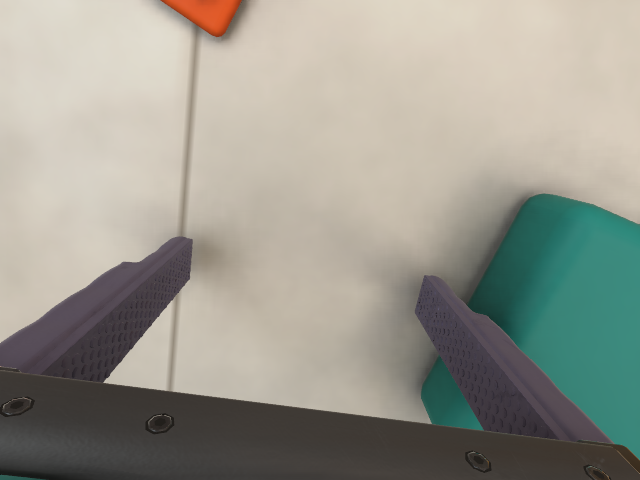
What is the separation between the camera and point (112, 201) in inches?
8.14

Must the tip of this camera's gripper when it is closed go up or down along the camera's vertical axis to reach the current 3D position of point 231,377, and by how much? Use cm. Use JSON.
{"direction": "down", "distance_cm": 6.9}

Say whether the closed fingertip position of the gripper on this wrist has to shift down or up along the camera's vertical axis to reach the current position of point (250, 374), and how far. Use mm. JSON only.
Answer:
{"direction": "down", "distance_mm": 67}

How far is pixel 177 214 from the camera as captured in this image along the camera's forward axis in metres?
0.210

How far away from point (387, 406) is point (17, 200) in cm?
25.7

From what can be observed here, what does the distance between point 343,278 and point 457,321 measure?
0.258 ft

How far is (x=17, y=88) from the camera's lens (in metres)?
0.190

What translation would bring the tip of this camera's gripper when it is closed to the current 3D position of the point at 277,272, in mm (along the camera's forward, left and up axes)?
(14, 19, 1)

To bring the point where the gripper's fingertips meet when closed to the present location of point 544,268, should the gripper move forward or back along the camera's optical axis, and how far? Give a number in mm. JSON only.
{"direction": "back", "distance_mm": 33}

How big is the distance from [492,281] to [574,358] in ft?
0.170

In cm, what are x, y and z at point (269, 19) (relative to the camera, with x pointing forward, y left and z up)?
(18.4, 2.5, 11.0)

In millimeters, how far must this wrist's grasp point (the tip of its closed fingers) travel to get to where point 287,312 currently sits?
35

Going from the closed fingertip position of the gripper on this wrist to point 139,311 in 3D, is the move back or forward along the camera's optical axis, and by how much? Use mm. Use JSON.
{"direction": "back", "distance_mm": 68}

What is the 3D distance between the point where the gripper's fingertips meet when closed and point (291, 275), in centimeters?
1.8

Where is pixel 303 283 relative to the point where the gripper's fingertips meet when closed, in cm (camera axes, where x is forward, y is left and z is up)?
(1.7, 0.3, -0.6)

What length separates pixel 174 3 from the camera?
0.568 feet

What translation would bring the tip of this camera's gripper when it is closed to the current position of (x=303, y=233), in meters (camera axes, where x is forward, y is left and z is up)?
(0.008, 0.003, 0.024)

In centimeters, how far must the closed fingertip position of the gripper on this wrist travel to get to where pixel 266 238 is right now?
3.3

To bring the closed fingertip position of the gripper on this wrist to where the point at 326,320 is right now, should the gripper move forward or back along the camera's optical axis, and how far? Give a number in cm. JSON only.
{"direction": "forward", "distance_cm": 2.4}

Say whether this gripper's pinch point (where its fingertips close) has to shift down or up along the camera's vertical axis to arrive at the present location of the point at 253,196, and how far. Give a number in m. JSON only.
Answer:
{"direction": "up", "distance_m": 0.045}
